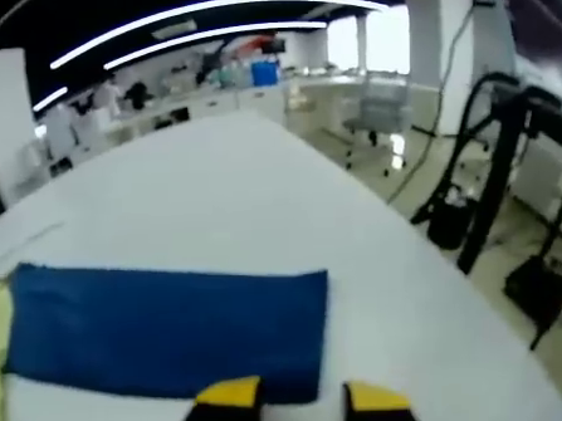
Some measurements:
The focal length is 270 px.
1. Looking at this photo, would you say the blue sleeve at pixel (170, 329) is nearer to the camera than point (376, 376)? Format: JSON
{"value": false}
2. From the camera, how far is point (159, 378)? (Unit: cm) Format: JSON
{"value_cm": 11}
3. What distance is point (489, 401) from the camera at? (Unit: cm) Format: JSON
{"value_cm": 7}
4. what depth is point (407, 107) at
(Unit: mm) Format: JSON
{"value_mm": 2004}
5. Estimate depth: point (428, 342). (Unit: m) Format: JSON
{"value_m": 0.11}
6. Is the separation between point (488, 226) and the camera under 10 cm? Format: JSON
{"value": false}
